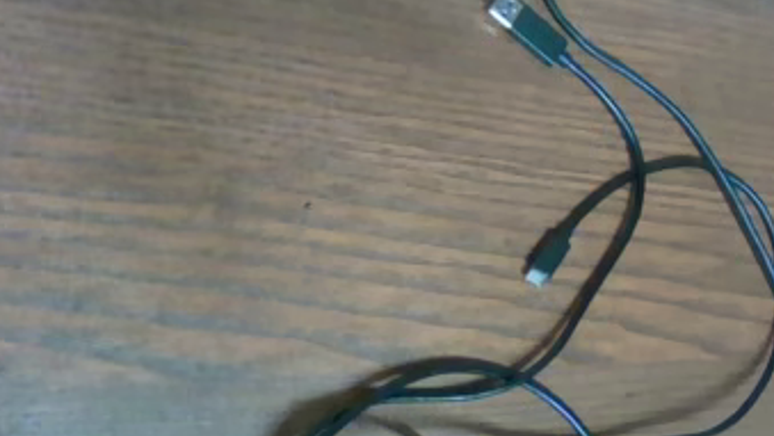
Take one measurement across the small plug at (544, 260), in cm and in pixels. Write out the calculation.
Actual size: about 3.2 cm
Opposite edges: (530, 283), (564, 229)
Size in the image = sqrt((564 - 530)^2 + (283 - 229)^2) = 64 px
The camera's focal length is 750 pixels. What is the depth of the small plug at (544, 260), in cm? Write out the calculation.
Distance from the camera = focal length * actual size / size in the image = 750 * 3.2 / 64 = 37.5 cm
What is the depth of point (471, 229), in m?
0.341
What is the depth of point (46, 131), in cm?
27.4
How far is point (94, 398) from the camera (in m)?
0.280
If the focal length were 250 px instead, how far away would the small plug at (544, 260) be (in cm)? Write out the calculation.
Distance from the camera = focal length * actual size / size in the image = 250 * 3.2 / 64 = 12.5 cm
